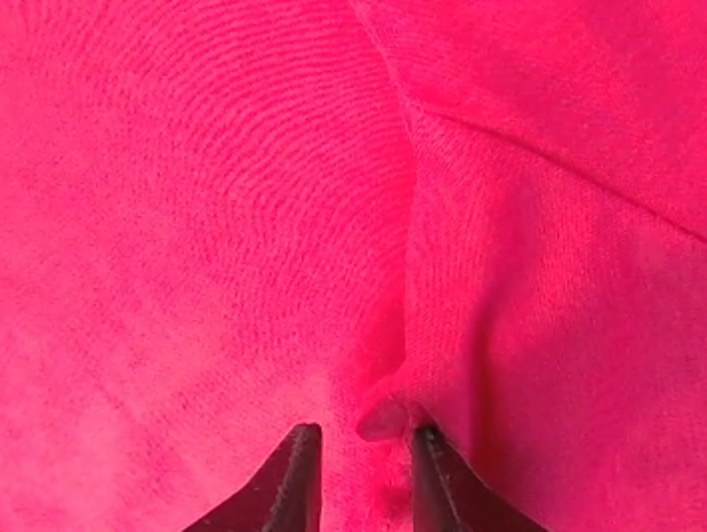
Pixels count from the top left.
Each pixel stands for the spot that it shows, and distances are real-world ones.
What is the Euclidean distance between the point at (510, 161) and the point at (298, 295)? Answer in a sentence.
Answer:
The distance from the point at (510, 161) to the point at (298, 295) is 51 mm.
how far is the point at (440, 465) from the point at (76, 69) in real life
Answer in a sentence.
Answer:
A string stretched from the point at (76, 69) to the point at (440, 465) would measure 101 mm.
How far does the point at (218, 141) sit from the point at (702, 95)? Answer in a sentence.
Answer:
A straight line from the point at (702, 95) to the point at (218, 141) would be 85 mm long.
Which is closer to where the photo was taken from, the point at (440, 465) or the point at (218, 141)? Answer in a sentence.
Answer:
Between the point at (440, 465) and the point at (218, 141), the one closer to the camera is the point at (440, 465).
